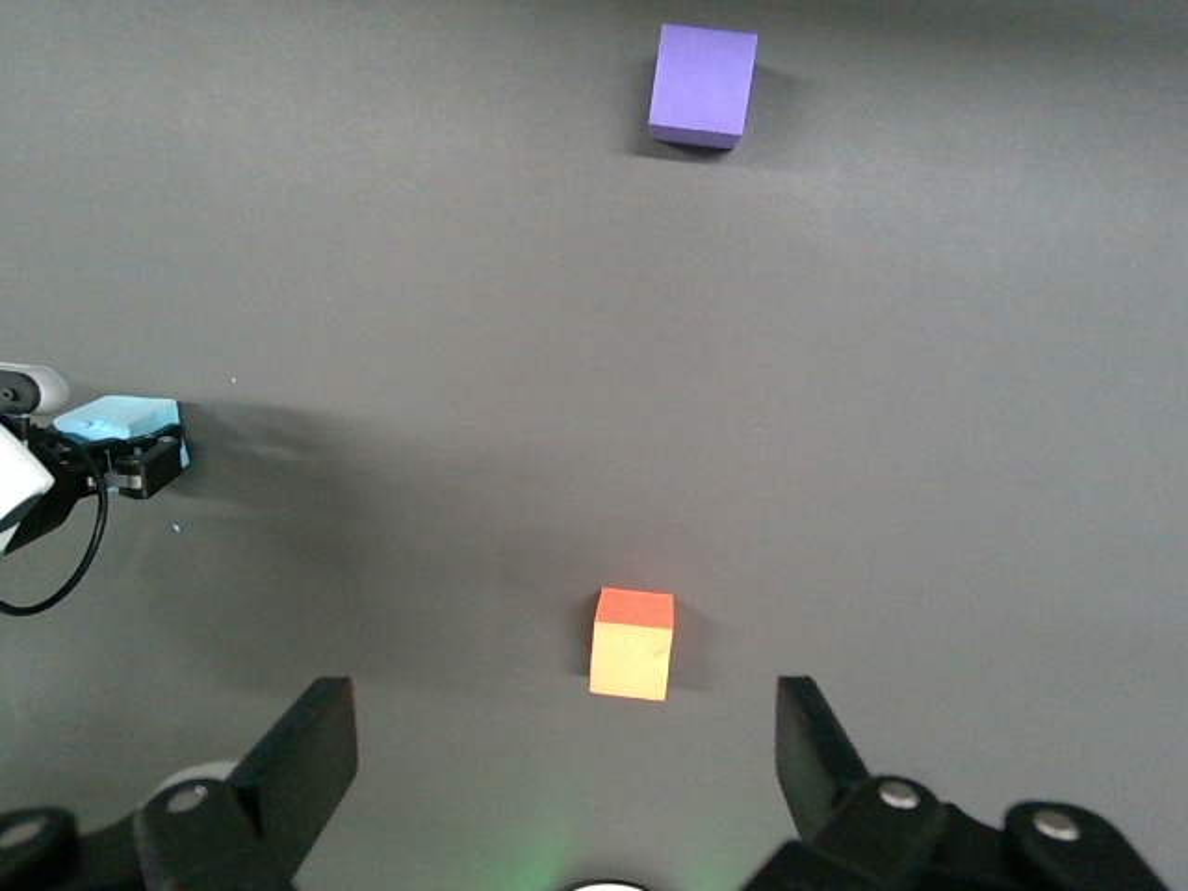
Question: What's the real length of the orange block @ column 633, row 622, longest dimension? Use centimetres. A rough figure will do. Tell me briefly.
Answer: Somewhere around 8 centimeters.

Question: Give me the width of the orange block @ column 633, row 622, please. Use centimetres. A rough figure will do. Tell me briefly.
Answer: Somewhere near 6 centimeters.

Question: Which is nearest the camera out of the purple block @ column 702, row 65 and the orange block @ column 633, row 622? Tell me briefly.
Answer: The purple block is the nearer one.

